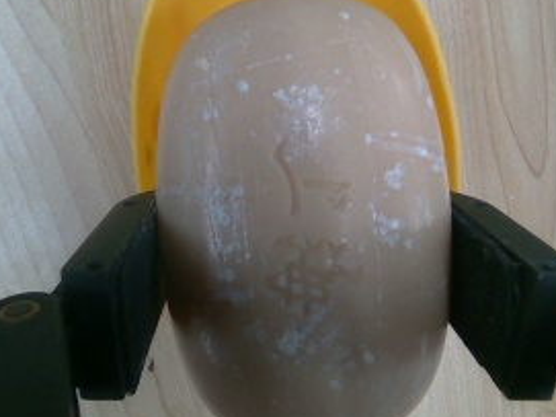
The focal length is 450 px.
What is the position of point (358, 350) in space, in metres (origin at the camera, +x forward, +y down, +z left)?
(0.071, 0.022, -0.013)

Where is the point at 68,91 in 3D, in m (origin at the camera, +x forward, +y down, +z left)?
(0.151, -0.040, 0.072)

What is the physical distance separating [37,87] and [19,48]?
14 millimetres

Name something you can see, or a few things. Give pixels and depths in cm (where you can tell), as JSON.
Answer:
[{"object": "yellow cup", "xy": [154, 72]}, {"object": "egg", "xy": [302, 220], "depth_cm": 6.6}]

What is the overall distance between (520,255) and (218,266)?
0.151 ft

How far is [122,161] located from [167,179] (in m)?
0.09

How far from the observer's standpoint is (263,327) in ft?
0.23

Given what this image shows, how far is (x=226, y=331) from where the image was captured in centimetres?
7.2

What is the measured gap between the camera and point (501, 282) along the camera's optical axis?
7.1 centimetres

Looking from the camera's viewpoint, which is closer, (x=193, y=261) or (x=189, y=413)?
(x=193, y=261)

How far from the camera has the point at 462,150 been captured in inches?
6.44

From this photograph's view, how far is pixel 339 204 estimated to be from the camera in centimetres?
6.6

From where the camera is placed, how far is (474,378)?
0.605 feet

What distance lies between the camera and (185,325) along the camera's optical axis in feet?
0.26

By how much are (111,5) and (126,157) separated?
0.168ft

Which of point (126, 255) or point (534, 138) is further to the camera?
point (534, 138)

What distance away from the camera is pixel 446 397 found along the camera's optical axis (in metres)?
0.18

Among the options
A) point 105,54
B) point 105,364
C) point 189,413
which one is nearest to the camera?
point 105,364
